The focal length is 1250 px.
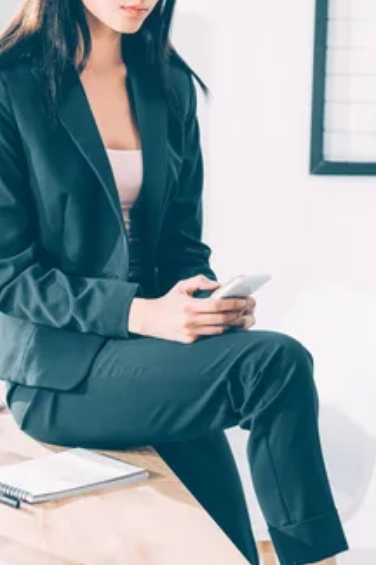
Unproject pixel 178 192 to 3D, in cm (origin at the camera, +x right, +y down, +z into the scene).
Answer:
(-2, -16, 219)

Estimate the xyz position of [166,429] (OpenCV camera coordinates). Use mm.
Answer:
(-31, 212, 1802)

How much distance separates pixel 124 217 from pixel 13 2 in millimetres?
1949

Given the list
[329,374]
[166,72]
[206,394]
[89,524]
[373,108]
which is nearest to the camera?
[89,524]

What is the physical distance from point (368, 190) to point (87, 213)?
80.1 inches

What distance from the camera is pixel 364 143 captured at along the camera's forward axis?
3.82 m

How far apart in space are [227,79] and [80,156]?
1.96 m

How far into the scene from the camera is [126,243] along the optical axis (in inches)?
76.6

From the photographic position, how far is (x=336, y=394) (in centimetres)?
258

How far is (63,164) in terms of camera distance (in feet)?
6.33

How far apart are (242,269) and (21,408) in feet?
6.90

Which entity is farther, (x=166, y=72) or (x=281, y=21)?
(x=281, y=21)

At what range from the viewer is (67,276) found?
75.6 inches

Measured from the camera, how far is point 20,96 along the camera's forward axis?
1929 millimetres

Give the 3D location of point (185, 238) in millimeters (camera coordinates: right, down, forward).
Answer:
(-5, -77, 2177)

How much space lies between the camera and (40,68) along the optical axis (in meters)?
1.97

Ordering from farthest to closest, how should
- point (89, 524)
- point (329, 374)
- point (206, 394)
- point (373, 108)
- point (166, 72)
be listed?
point (373, 108), point (329, 374), point (166, 72), point (206, 394), point (89, 524)

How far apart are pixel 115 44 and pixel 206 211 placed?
5.87 ft

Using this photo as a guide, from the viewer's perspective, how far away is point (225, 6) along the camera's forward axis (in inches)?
149

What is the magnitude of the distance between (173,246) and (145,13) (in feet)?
1.37

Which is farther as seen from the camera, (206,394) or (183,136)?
(183,136)

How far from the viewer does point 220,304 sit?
1766mm

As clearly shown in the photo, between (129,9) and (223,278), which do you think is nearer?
(129,9)
